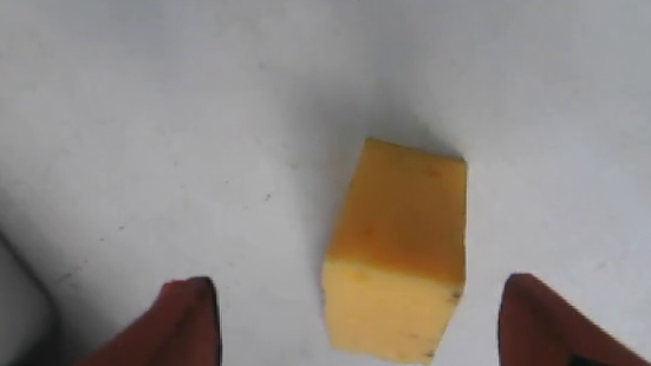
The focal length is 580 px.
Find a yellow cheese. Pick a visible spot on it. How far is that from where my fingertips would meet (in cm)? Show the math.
Where the fingertips would meet: pixel (361, 320), depth ~ 12.0 cm
Yellow cheese: pixel (395, 257), depth ~ 13.2 cm
Ahead = object depth - fingertip depth = 13.2 - 12.0 = 1.2 cm
Right of the fingertips ~ 0.8 cm
Down from the fingertips ~ -1.1 cm
Straight-line distance = sqrt(ahead**2 + right**2 + down**2) = sqrt(1.2**2 + 0.8**2 + (-1.1)**2) = 1.8 cm
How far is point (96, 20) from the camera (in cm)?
17.8
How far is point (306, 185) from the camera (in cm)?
17.9
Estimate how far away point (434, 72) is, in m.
0.166
